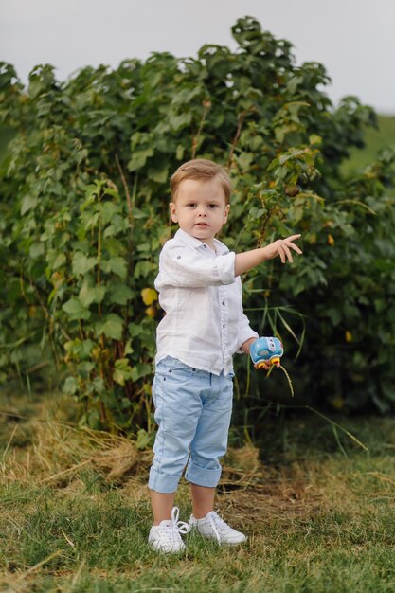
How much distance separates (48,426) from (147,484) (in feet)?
2.84

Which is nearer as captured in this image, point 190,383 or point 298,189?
point 190,383

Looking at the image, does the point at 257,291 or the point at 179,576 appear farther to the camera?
the point at 257,291

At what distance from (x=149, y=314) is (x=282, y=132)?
1.14 meters

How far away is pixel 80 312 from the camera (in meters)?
3.93

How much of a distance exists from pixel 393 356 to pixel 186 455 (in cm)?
251

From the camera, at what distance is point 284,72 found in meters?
4.68

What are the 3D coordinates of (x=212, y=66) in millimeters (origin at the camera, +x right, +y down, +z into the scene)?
(80, -1205, 4430)

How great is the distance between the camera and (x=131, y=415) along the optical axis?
13.7 ft

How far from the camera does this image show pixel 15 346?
4703 millimetres

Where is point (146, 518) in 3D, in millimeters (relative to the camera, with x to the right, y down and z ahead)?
(-196, 852, 3238)

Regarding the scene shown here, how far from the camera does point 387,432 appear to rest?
5031 mm

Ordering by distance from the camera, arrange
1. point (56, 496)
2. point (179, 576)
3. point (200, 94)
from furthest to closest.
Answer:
point (200, 94) > point (56, 496) > point (179, 576)

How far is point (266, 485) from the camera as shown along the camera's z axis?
4.01 metres

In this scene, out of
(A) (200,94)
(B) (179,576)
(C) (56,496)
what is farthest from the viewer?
(A) (200,94)

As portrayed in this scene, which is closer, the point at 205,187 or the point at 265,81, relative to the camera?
the point at 205,187

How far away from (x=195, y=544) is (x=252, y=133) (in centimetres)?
218

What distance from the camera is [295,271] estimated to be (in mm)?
4328

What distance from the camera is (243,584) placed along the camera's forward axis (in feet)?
8.57

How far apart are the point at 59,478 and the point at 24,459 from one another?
1.07 ft

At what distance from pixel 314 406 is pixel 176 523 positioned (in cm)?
266

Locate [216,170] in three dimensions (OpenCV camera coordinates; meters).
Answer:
(0.07, -0.44, 2.98)

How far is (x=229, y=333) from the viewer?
3.04 meters
